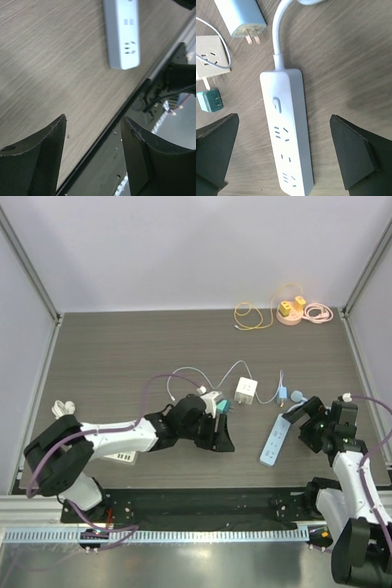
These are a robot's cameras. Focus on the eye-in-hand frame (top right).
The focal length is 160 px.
The lateral offset of the light blue plug @ (241, 19) from the gripper fingertips is 4.2 cm left.
Taken left-right from the claw, the small green plug @ (210, 101) is located 13.9 cm left.
Looking through the camera, the small green plug @ (210, 101) is about 29.5 cm away.
